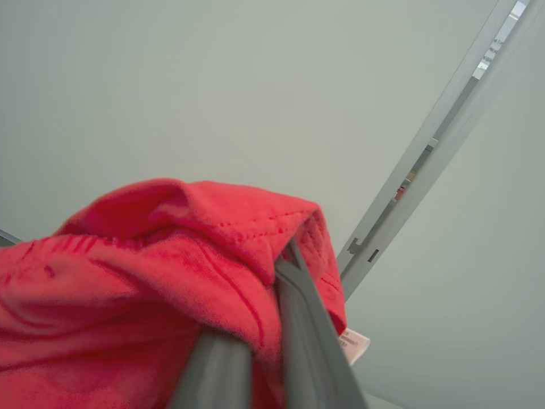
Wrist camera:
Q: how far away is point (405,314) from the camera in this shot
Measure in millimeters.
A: 675 mm
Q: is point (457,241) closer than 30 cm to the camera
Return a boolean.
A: False
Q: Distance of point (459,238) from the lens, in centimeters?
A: 61.2 cm
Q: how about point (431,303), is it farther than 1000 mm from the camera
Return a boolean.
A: False
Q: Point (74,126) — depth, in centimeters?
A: 59.7 cm
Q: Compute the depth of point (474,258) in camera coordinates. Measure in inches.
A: 24.4 in
